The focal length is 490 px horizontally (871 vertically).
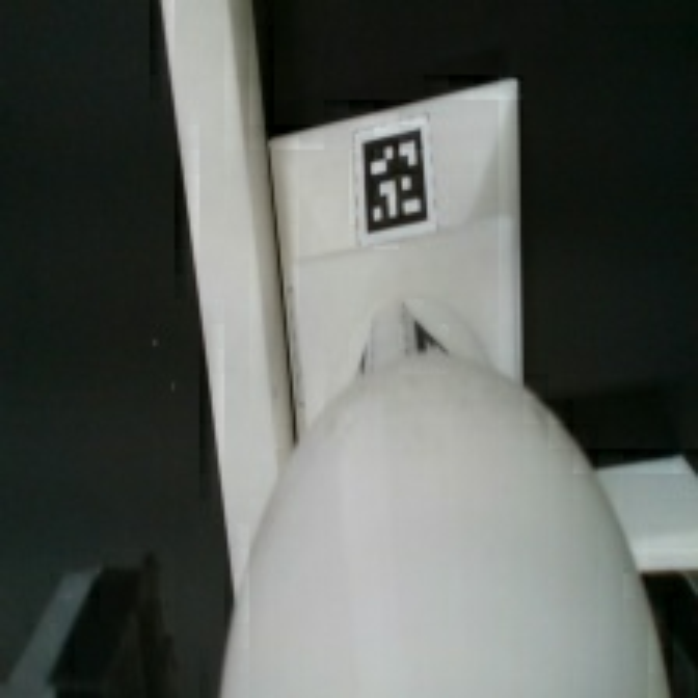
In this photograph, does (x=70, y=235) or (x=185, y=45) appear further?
(x=70, y=235)

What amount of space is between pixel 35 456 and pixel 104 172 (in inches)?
3.06

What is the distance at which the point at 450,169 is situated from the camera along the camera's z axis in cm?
16.3

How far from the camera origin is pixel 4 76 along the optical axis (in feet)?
0.605

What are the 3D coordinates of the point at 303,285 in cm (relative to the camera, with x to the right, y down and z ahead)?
(-1.3, -0.8, 12.6)

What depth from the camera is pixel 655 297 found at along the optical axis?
184 millimetres

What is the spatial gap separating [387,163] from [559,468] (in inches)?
4.47

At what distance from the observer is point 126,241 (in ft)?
0.630

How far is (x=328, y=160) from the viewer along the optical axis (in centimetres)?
17.0

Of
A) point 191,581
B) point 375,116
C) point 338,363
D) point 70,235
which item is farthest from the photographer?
point 191,581

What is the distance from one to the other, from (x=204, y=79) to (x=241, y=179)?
0.78 inches

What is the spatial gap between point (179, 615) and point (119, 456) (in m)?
0.047

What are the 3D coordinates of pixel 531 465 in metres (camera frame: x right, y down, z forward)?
(0.022, 0.009, 0.061)

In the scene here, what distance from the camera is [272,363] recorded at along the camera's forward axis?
0.558 feet

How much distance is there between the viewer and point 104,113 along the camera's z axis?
0.185m

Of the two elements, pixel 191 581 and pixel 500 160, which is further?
pixel 191 581

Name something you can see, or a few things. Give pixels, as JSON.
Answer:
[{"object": "bulb", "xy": [437, 531]}]

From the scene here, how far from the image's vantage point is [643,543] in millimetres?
166
